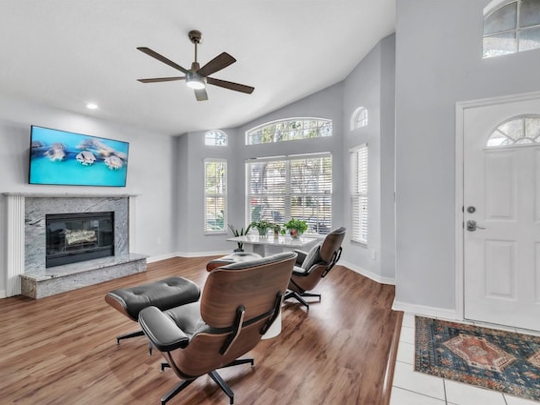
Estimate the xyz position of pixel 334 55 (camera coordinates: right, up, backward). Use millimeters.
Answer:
(1017, 2287, -4225)

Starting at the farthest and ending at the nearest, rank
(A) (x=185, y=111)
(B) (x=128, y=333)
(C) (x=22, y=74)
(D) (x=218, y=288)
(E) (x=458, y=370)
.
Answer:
(A) (x=185, y=111), (C) (x=22, y=74), (B) (x=128, y=333), (E) (x=458, y=370), (D) (x=218, y=288)

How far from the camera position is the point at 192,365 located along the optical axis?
162cm

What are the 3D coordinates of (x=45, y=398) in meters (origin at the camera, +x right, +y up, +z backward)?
(-1.46, -1.28, -1.84)

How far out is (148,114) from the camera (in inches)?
195

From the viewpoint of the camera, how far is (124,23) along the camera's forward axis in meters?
2.80

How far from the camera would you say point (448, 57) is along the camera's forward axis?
2753 millimetres

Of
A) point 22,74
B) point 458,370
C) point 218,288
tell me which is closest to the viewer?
point 218,288

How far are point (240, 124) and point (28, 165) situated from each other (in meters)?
3.83

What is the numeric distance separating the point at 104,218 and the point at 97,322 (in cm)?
256

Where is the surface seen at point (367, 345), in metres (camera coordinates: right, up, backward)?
(0.86, -1.25, -2.37)

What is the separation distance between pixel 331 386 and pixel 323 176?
4.15m

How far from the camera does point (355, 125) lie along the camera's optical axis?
5.00 m

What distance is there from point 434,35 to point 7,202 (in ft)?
18.5

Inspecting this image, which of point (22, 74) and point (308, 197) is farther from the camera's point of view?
point (308, 197)

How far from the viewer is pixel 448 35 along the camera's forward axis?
2.75 metres

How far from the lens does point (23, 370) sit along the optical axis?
217 centimetres

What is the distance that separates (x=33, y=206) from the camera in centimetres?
411

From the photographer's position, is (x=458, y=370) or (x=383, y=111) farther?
(x=383, y=111)

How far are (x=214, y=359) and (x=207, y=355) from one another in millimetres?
79

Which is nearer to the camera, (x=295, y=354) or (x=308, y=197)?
(x=295, y=354)

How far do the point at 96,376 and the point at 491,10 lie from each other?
4807mm

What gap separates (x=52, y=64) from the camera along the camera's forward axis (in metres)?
3.25
